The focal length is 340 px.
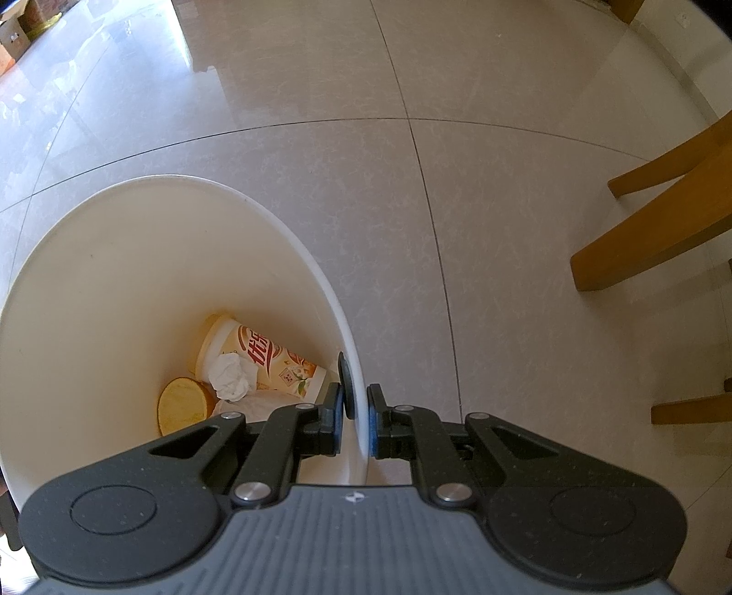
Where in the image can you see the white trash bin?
[137,256]

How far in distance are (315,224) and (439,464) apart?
497 millimetres

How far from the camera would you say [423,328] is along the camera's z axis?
49.4cm

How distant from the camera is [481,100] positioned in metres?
0.64

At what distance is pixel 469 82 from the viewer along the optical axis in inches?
25.87

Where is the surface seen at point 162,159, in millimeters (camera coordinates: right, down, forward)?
(-414, -332, 508)

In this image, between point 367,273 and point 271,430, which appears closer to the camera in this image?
point 271,430

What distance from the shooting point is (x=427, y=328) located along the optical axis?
49.5 cm

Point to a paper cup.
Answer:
[270, 362]

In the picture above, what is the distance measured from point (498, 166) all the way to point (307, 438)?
669mm

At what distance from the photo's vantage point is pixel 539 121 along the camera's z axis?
64.9 centimetres

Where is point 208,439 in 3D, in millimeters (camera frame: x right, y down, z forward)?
(-41, 28, 74)

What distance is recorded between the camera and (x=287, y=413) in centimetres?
9.1

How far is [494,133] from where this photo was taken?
0.61 meters

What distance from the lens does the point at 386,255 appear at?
512 millimetres

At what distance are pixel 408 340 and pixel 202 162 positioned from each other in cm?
49.2

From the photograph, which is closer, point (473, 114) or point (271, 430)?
point (271, 430)

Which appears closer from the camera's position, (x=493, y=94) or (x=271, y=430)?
(x=271, y=430)

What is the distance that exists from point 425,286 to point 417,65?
0.62 metres
